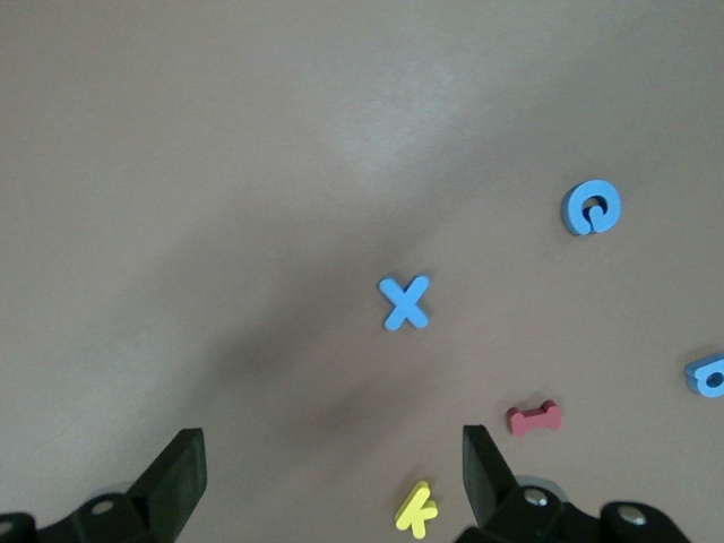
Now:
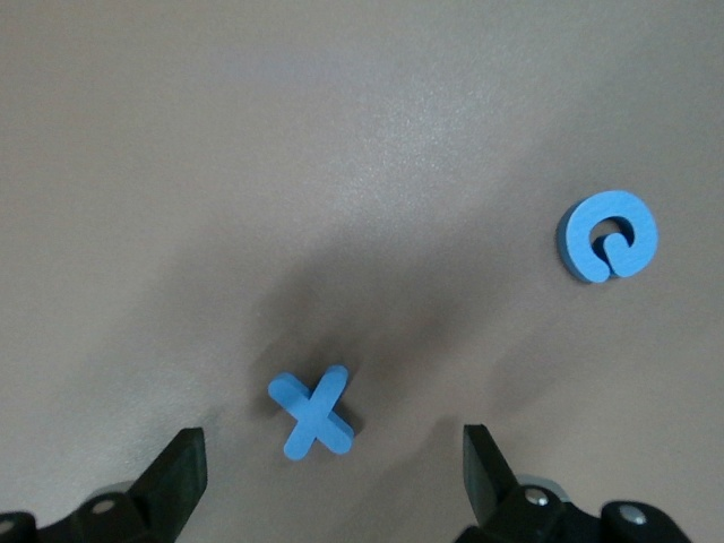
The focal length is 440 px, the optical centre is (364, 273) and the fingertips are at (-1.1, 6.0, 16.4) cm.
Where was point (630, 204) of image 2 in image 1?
[606, 188]
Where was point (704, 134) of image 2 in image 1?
[654, 149]
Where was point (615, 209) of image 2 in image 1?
[597, 191]
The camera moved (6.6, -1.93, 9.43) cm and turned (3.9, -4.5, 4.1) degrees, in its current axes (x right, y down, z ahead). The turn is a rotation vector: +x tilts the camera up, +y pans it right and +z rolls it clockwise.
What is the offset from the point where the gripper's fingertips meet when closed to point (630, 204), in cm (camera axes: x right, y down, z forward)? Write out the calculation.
Same point in image 1: (606, 188)
Lens distortion: small, but there's too little parallax to triangulate reliably
Estimated depth ≈ 15.0 cm
Right of the camera = (x − centre x) × depth / focal length = (630 − 364) × 15.0 / 440 = 9.1 cm
Down from the camera = (y − centre y) × depth / focal length = (204 − 273) × 15.0 / 440 = -2.4 cm
Offset = (right, down, depth) − fingertips = (9.1, -2.4, 15.0) − (-1.1, 6.0, 16.4) = (10.2, -8.4, -1.4) cm
Between the fingers? no
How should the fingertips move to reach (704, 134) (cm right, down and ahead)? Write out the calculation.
Same point in image 1: (654, 149)
Lens distortion: small, but there's too little parallax to triangulate reliably
Estimated depth ≈ 15.4 cm
Right of the camera ≈ 12.1 cm
Down from the camera ≈ -4.9 cm
Offset = (right, down, depth) − fingertips = (12.1, -4.9, 15.4) − (-1.1, 6.0, 16.4) = (13.2, -10.9, -1.0) cm
Between the fingers? no
